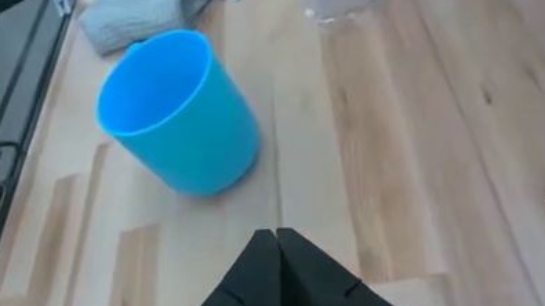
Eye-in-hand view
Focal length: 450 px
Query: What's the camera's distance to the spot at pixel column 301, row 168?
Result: Around 12 in.
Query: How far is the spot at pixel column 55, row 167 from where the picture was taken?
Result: Around 16 in.
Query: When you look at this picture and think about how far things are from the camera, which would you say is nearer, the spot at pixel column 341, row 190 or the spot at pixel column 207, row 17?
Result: The spot at pixel column 341, row 190.
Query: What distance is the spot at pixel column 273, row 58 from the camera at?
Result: Around 15 in.
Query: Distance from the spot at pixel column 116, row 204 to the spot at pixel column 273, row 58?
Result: Around 7 in.
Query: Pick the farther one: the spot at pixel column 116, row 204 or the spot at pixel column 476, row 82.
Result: The spot at pixel column 116, row 204.
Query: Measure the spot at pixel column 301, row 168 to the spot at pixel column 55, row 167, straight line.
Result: Around 10 in.
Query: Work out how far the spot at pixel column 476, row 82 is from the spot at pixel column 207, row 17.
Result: Around 10 in.
